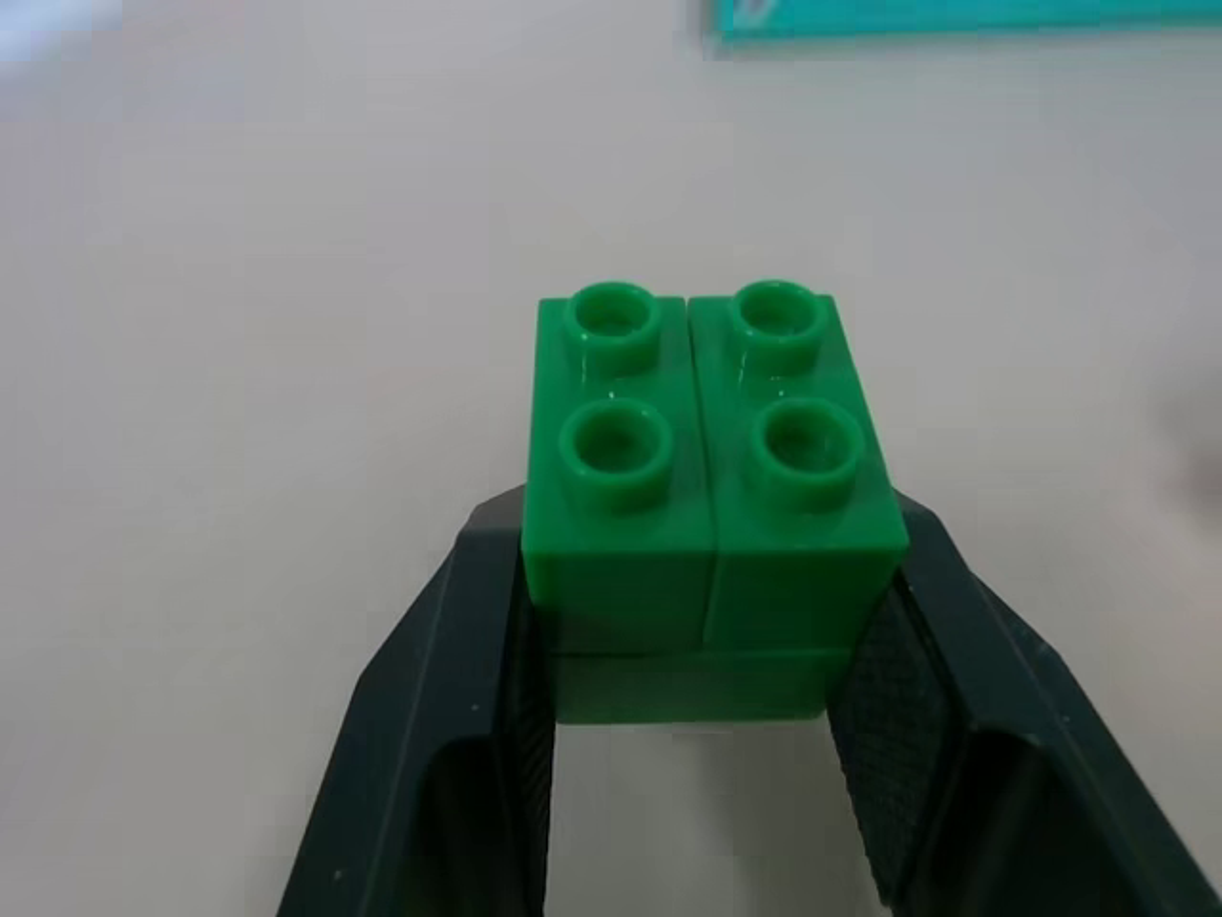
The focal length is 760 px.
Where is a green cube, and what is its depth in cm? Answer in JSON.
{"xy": [709, 493], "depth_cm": 6.9}
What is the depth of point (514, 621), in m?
0.066
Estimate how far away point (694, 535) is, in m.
0.066
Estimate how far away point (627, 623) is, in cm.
7.3
